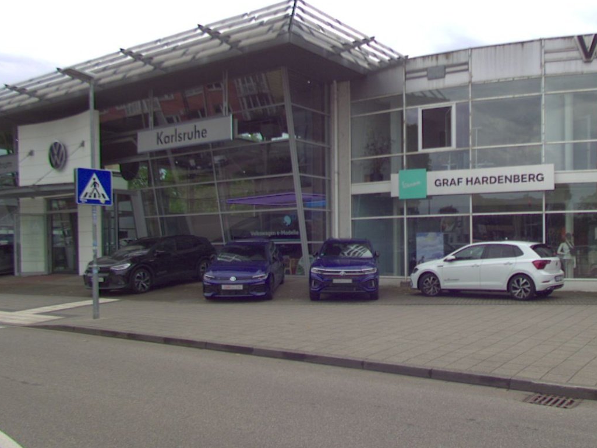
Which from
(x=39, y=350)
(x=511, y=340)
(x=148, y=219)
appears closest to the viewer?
(x=511, y=340)

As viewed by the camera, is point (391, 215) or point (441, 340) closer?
point (441, 340)

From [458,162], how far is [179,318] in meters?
11.0

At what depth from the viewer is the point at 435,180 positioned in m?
17.7

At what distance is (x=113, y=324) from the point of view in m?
12.0

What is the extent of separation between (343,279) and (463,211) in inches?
371

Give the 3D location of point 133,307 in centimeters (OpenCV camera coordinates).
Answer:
(-412, 206, 1527)

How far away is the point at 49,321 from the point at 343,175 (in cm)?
1045

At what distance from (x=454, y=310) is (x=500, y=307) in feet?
4.00

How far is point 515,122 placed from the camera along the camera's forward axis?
17.6m

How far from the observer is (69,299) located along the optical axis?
18094mm

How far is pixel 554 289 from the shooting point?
1345 centimetres

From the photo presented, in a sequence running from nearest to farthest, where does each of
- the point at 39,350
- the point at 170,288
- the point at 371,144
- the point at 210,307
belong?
the point at 39,350 → the point at 210,307 → the point at 170,288 → the point at 371,144

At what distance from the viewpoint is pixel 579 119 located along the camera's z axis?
17335mm

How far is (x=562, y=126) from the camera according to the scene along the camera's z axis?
17541mm

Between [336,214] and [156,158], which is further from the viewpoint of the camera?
[156,158]

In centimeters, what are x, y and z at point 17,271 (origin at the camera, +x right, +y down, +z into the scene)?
(-1112, 187, 2477)

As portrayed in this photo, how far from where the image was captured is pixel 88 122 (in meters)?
23.0

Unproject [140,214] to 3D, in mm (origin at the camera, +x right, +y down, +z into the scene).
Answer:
(-6320, -357, 24537)

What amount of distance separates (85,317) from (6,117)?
54.3ft

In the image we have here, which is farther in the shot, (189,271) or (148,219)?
(148,219)

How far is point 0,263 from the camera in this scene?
26379 mm

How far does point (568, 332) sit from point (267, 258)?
8.88 meters
